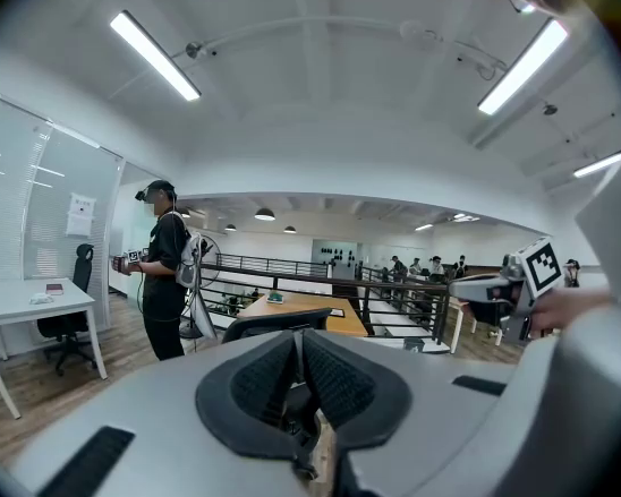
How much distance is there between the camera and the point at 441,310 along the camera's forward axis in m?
2.292

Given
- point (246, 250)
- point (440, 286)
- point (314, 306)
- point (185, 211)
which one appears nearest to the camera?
point (314, 306)

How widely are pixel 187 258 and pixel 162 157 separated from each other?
95.26 inches

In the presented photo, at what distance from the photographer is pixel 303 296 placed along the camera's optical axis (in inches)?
82.87

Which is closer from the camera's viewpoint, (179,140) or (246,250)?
(179,140)

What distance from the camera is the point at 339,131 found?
2358 millimetres

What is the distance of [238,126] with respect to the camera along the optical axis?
2457mm

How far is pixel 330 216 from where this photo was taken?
7483 millimetres

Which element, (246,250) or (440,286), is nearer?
(440,286)

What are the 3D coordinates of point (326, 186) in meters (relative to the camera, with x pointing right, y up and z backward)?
(0.238, 0.886, -2.347)

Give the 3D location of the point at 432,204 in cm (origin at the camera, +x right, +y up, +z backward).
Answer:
(181.6, 65.9, -223.5)

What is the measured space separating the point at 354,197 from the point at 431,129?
1935 mm

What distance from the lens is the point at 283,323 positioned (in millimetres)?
383

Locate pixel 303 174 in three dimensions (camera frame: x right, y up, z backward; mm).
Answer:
(-99, 1077, -2377)

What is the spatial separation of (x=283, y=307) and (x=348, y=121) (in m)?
2.828

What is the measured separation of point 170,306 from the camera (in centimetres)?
95.0

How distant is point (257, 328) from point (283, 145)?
108.03 inches

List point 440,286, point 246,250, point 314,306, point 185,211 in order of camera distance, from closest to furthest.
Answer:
point 314,306 → point 440,286 → point 185,211 → point 246,250

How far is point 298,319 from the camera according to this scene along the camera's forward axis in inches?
15.83

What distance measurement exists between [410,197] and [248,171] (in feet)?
8.084

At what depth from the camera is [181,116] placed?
6.557 feet

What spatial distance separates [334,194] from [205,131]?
2694 mm

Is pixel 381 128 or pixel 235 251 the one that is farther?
pixel 235 251
